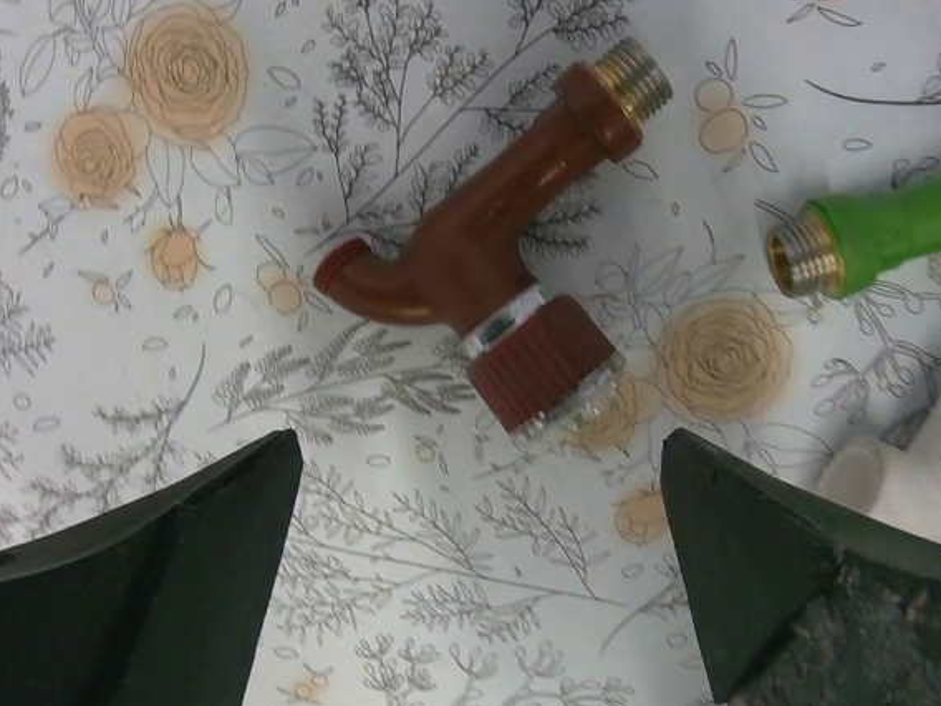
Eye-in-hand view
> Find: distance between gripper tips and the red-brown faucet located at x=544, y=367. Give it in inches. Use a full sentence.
The red-brown faucet located at x=544, y=367 is located 1.1 inches from the end effector's fingertips.
